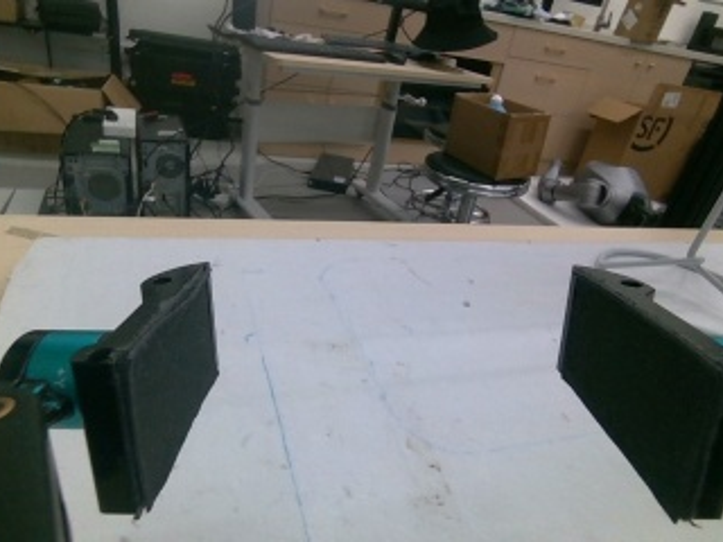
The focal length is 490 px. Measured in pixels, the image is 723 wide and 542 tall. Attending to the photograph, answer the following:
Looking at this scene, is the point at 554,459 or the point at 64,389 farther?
the point at 554,459

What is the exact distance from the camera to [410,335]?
296mm

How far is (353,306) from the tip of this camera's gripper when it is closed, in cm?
20.0

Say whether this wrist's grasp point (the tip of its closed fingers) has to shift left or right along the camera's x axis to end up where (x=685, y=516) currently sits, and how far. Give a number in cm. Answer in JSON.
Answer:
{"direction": "right", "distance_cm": 4.2}

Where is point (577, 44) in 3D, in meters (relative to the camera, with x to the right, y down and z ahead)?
(1.252, -1.321, 2.890)

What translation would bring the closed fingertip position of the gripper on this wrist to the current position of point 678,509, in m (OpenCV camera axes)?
(0.042, 0.028, -0.040)

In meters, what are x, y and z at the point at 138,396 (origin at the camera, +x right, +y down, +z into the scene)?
(-0.030, 0.017, 0.066)

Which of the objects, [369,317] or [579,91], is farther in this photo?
[579,91]

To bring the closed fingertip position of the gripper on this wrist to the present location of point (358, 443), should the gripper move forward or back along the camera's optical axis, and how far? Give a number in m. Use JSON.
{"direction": "forward", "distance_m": 0.104}

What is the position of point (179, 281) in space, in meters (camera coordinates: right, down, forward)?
(-0.032, 0.002, 0.086)

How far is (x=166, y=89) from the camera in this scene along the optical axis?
8.526ft

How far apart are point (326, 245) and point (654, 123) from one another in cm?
312.8

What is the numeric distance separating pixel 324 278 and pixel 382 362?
3.52 inches

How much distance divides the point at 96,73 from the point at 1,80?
0.491 meters

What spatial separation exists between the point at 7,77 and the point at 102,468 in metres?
2.901

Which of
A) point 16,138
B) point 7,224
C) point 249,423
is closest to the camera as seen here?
point 249,423

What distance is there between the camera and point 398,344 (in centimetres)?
28.6

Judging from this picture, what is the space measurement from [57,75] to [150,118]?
3.608ft

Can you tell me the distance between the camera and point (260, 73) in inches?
63.66

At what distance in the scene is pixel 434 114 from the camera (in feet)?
7.470

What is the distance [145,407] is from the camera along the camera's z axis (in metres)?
0.068

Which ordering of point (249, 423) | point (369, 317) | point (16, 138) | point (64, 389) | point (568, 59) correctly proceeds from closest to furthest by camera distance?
point (64, 389)
point (249, 423)
point (369, 317)
point (16, 138)
point (568, 59)

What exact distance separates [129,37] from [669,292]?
294.6cm

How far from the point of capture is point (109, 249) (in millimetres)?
326

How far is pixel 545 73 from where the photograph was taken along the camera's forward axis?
2934mm

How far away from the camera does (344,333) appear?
0.288 m
